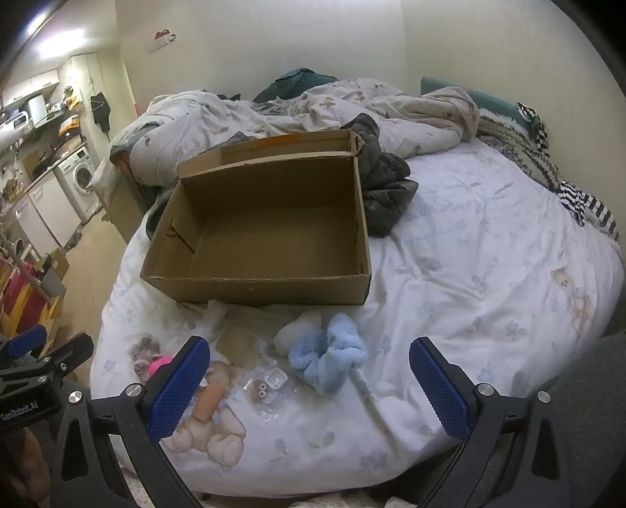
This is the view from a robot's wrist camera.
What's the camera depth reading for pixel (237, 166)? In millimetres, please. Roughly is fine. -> 316 millimetres.
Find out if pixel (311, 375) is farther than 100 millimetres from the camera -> Yes.
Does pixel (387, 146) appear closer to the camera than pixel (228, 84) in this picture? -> Yes.
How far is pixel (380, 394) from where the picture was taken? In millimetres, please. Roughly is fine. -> 220 millimetres.
